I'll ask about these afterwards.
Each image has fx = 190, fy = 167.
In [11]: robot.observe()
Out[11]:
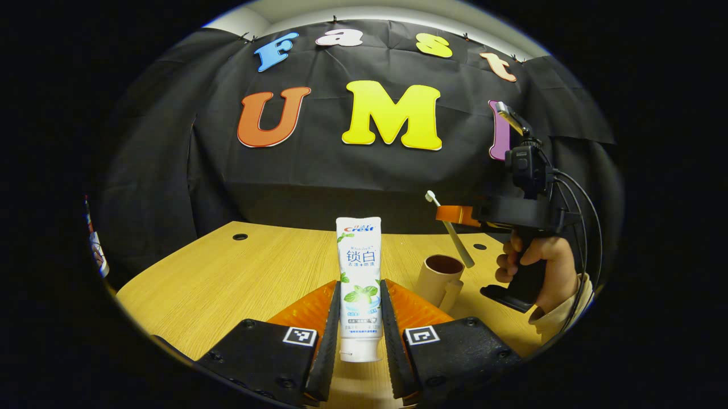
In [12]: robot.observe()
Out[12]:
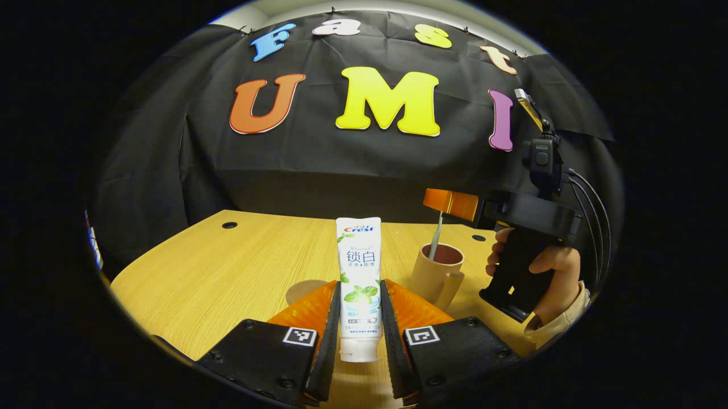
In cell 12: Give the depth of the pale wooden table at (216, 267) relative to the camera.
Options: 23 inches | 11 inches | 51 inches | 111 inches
11 inches
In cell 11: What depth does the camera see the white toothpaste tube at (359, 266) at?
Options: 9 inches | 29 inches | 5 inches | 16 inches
5 inches
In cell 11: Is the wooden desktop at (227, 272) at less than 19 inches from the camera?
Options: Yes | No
Yes
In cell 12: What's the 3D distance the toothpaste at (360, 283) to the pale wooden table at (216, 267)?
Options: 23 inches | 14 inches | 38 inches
14 inches
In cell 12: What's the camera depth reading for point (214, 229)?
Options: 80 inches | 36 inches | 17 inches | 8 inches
17 inches
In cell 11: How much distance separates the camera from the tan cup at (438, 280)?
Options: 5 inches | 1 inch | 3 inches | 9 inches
9 inches
